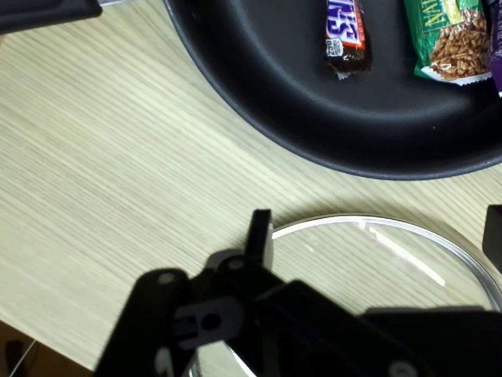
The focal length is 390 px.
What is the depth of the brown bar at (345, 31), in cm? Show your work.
Physical span ~ 2.3 cm
Endpoints: (326, 34), (365, 29)
Span in the image = sqrt((365 - 326)**2 + (34 - 29)**2) = 39 px
Distance = focal length * physical span / span in the image = 390 * 2.3 / 39 = 23.0 cm
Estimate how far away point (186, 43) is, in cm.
20.9
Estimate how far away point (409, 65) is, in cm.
26.8
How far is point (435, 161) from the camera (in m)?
0.237
